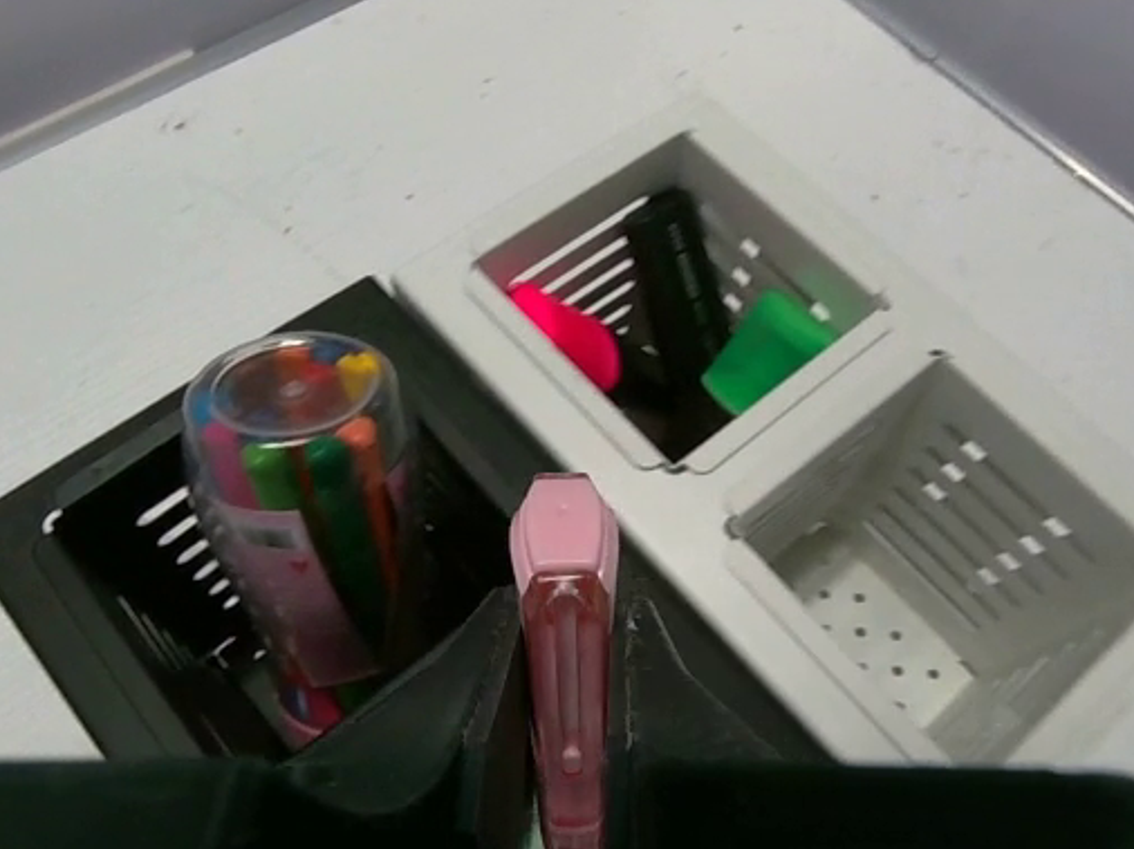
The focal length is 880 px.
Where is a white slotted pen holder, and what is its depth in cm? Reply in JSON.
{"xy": [915, 540], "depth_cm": 27.8}
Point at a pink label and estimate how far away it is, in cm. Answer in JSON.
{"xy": [272, 552], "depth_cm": 17.9}
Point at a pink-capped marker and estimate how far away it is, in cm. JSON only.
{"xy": [565, 529], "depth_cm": 12.5}
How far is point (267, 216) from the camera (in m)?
0.379
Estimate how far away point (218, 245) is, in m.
0.371
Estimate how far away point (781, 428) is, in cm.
20.5
